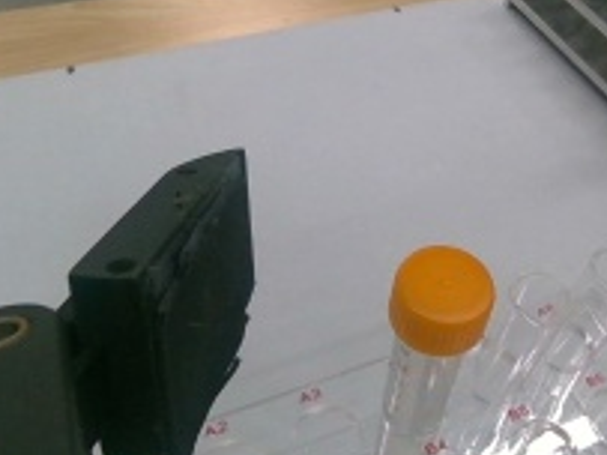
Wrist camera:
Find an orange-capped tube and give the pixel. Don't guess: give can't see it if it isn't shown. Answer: (x=426, y=393)
